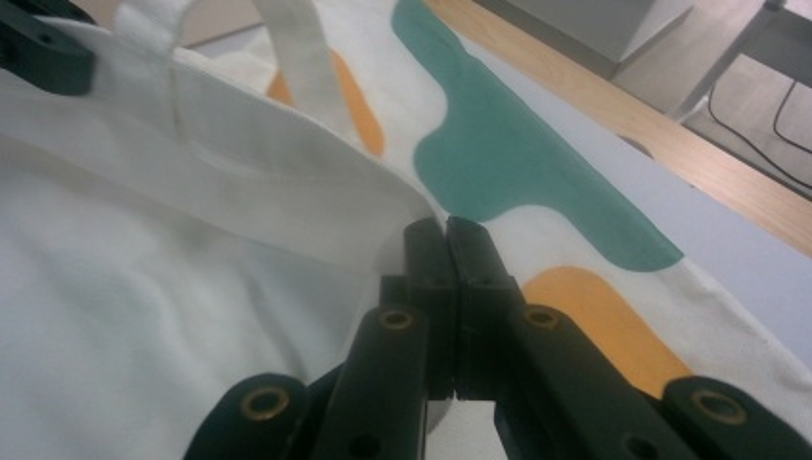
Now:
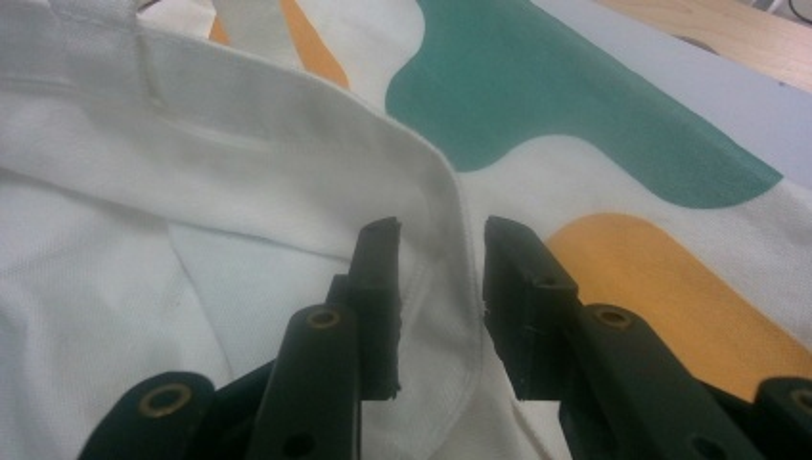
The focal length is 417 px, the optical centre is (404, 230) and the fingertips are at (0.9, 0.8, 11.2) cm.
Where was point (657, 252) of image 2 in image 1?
[603, 298]
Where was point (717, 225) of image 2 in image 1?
[642, 283]
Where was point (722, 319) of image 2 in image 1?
[642, 348]
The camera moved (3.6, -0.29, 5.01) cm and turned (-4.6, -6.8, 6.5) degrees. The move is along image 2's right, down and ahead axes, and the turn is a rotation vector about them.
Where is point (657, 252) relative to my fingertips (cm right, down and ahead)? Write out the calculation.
In image 1: (603, 298)
Lens distortion: small, but the shift is too small to rely on once the turn is undone
Depth by eye: about 16.4 cm
Right of the camera: about 10.1 cm
Down from the camera: about 0.8 cm
Offset = (right, down, depth) - fingertips = (10.1, 0.8, 16.4) - (0.9, 0.8, 11.2) = (9.2, 0.0, 5.2) cm
Between the fingers? no
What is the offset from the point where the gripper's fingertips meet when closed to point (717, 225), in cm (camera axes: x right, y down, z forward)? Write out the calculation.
In image 1: (642, 283)
Lens distortion: small
With the camera's turn undone = (642, 283) rotated by (4.6, 6.8, -6.5) degrees = (714, 220)
Shift in y = 220 - 225 = -5 px, too small to triangulate
Depth by eye: about 17.2 cm
Right of the camera: about 13.1 cm
Down from the camera: about -0.2 cm
Offset = (right, down, depth) - fingertips = (13.1, -0.2, 17.2) - (0.9, 0.8, 11.2) = (12.2, -1.0, 6.0) cm
Between the fingers? no
